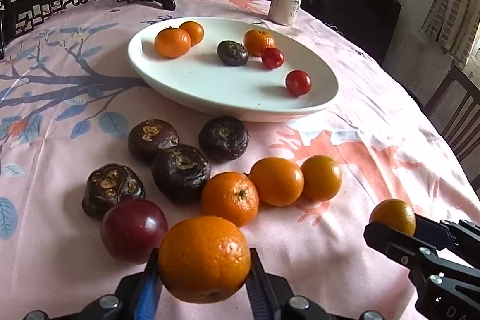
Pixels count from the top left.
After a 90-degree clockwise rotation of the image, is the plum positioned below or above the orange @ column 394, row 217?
Above
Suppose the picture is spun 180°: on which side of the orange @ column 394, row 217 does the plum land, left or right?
Right
